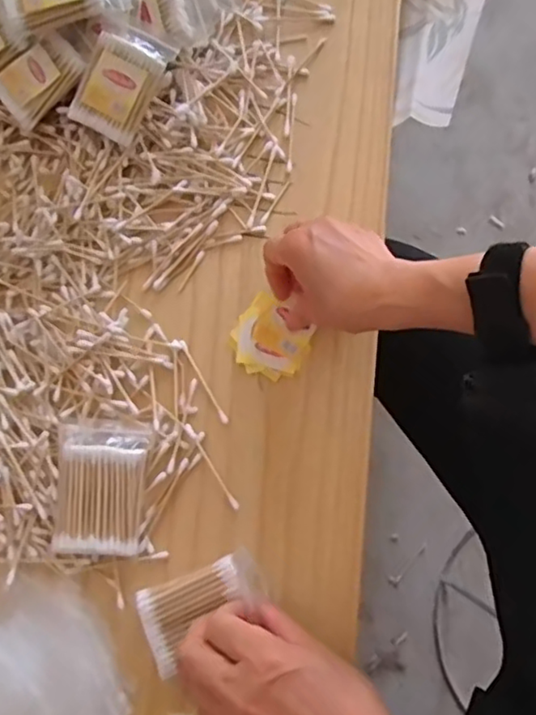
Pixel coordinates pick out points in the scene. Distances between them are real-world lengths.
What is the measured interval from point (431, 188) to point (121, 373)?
27.20 inches

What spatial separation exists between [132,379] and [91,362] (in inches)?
1.26

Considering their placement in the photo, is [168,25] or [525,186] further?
[525,186]

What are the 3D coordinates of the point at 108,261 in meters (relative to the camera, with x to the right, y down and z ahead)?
(-0.124, -0.075, 0.496)

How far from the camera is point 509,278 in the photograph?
0.32 meters

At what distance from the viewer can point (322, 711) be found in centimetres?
34.7

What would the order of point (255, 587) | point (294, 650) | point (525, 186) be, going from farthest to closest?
point (525, 186) > point (255, 587) > point (294, 650)

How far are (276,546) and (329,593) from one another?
0.150ft

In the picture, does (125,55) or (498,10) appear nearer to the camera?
(125,55)

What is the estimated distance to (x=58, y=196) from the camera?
499 mm

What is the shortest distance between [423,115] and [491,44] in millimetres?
297

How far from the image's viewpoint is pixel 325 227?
1.356ft

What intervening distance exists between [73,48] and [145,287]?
199 millimetres

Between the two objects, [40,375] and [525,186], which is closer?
[40,375]

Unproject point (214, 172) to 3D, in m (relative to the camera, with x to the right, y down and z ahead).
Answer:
(-0.042, -0.148, 0.507)

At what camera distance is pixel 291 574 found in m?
0.44

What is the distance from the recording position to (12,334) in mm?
491

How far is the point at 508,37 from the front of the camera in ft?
3.41

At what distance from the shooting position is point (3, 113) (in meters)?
0.52

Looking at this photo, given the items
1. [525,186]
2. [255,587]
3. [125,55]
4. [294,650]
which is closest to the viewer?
[294,650]

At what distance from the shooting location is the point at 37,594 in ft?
1.49

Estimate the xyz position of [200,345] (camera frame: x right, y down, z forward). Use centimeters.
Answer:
(-5.1, -0.9, 48.6)

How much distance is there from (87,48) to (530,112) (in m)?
0.79
